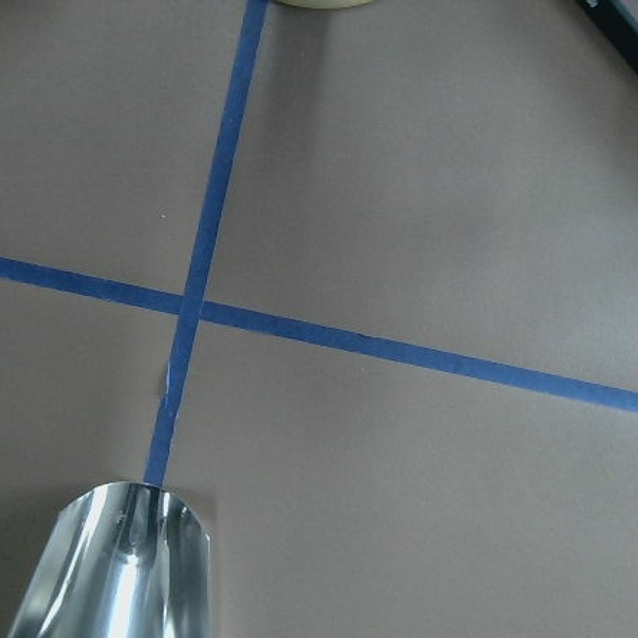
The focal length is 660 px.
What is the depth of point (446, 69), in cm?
33.6
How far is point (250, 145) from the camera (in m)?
0.33
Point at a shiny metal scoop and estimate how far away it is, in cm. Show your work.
Location: (112, 617)
Edge pixels: (29, 586), (207, 586)
Size in pixels = 207 − 29 = 178 px
Actual size ≈ 8.2 cm
Distance from the camera = focal length × actual size / size in pixels = 660 × 8.2 / 178 = 30.4 cm
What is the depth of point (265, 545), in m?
0.33
